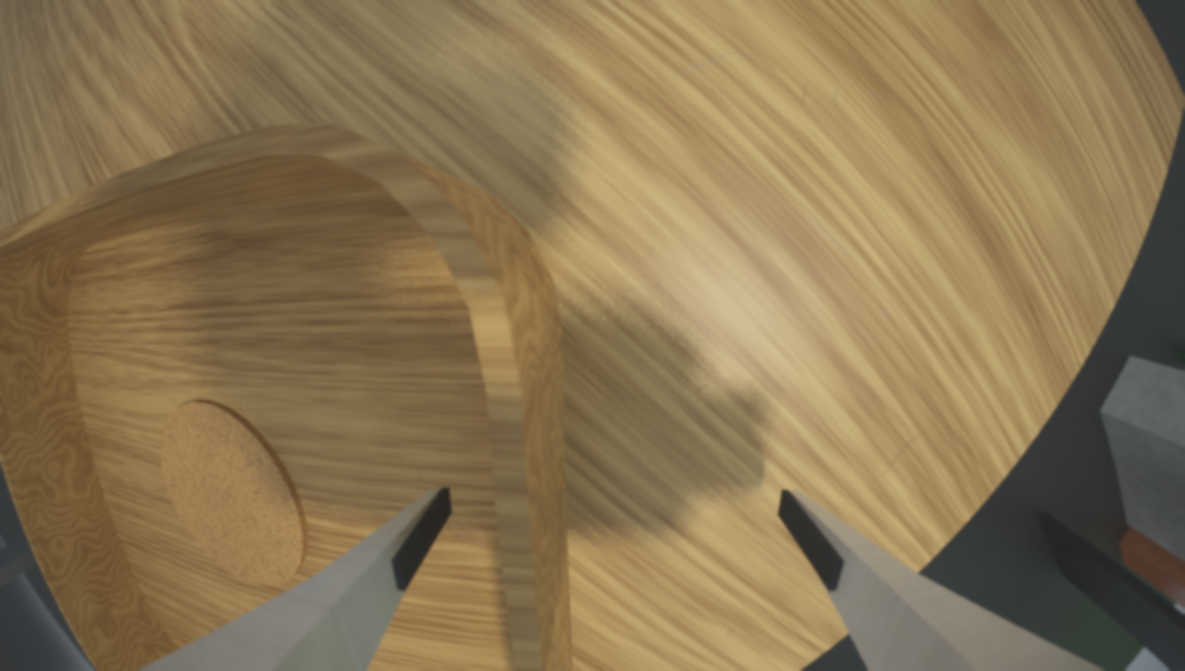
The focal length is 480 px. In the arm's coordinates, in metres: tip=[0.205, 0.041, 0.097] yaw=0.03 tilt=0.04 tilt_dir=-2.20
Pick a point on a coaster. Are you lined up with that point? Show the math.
Coaster: at (234, 492)
Spot straight below the gripper: (616, 478)
Gap right in the image: about -0.154 m
Gap up in the image: about -0.019 m
Image right, in the arm's axes = (cos(yaw), sin(yaw)) = (cos(0.03), sin(0.03)) = (1.000, 0.030)
Image up, in the arm's axes = (-sin(yaw), cos(yaw)) = (-0.030, 1.000)
Move = gap right * image right + gap up * image up = -0.154 * (1.000, 0.030) + (-0.019) * (-0.030, 1.000) = (-0.153, -0.024) m
Goal = tip + move = (0.205, 0.041) + (-0.153, -0.024) = (0.052, 0.017) m
Distance to move = sqrt((-0.153)^2 + (-0.024)^2) = 0.155 m
Lined up (within 0.02 m)? 0.155 >= 0.02, so no
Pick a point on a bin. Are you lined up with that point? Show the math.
Bin: at (312, 369)
Spot straight below the gripper: (616, 478)
Gap right in the image: about -0.104 m
Gap up in the image: about 0.033 m
Image right, in the arm's axes = (cos(yaw), sin(yaw)) = (cos(0.03), sin(0.03)) = (1.000, 0.030)
Image up, in the arm's axes = (-sin(yaw), cos(yaw)) = (-0.030, 1.000)
Move = gap right * image right + gap up * image up = -0.104 * (1.000, 0.030) + 0.033 * (-0.030, 1.000) = (-0.105, 0.030) m
Goal = tip + move = (0.205, 0.041) + (-0.105, 0.030) = (0.100, 0.071) m
Distance to move = sqrt((-0.105)^2 + 0.030^2) = 0.109 m
Lined up (within 0.02 m)? 0.109 >= 0.02, so no
